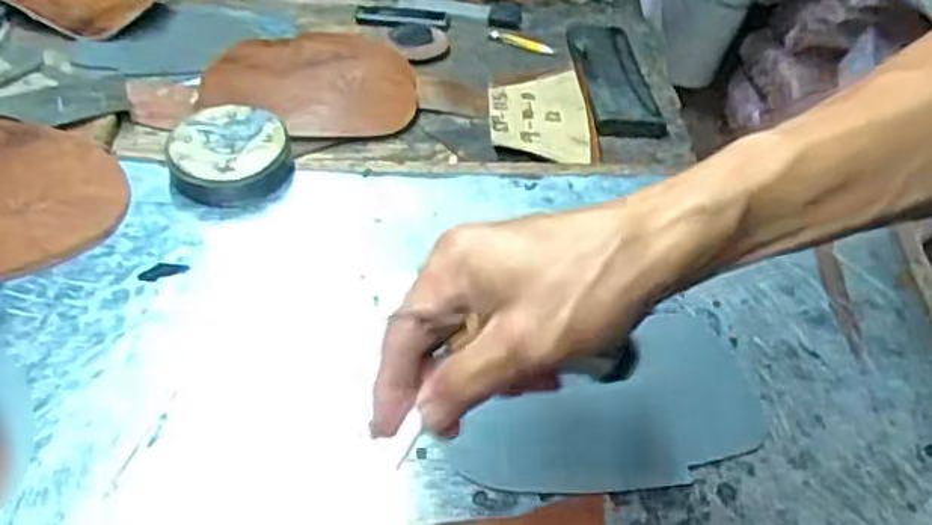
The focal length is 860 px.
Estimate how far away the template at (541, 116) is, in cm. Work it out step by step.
Edge pixels: (488, 117), (591, 117)
Physical span ≈ 7.9 cm
Apparent span = 591 - 488 = 103 px
Distance = focal length × physical span / apparent span = 860 × 7.9 / 103 = 66.0 cm
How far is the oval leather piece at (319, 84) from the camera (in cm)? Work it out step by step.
Edge pixels: (199, 87), (417, 88)
Physical span ≈ 16.8 cm
Apparent span = √((417 - 199)² + (88 - 87)²) = 218 px
Distance = focal length × physical span / apparent span = 860 × 16.8 / 218 = 66.3 cm
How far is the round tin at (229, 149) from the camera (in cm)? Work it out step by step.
Edge pixels: (165, 159), (293, 159)
Physical span ≈ 8.4 cm
Apparent span = 293 - 165 = 128 px
Distance = focal length × physical span / apparent span = 860 × 8.4 / 128 = 56.4 cm
